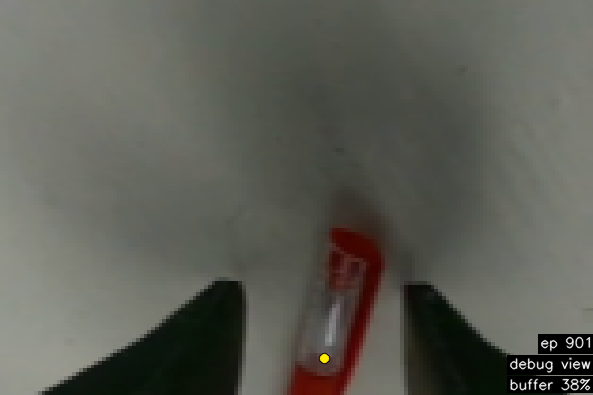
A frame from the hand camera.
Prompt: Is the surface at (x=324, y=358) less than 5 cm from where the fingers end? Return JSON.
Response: {"value": true}

